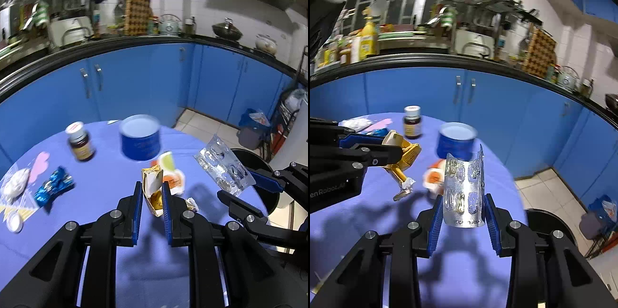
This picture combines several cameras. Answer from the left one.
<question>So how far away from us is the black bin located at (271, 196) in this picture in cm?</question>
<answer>It's roughly 31.2 cm from the lens.</answer>
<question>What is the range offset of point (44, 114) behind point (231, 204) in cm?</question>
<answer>Depth difference is 21.2 cm.</answer>
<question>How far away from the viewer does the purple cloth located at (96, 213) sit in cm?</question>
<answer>Maybe 19.1 cm.</answer>
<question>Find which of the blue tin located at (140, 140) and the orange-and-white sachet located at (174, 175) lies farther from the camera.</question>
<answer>The blue tin, it's more distant.</answer>
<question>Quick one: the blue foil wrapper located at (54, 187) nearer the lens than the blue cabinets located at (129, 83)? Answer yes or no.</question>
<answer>Yes.</answer>
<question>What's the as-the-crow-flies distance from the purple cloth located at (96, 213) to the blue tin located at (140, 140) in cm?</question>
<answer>That's roughly 13.3 cm.</answer>
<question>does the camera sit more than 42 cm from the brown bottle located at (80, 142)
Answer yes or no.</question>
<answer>No.</answer>
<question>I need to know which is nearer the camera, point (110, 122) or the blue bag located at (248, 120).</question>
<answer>point (110, 122)</answer>
